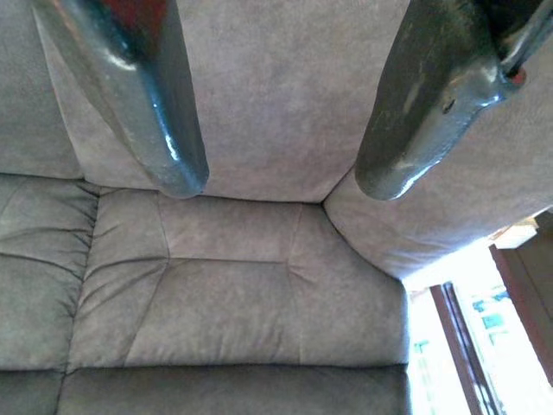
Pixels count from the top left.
Seen from the camera, the point at (304, 327) lies at a depth of 653 mm.
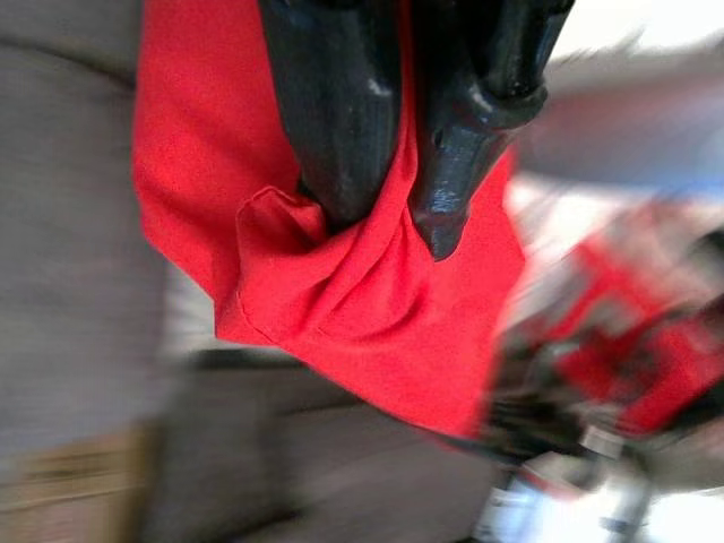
Seen from the camera, the point at (420, 178) lies at a depth of 67 mm.
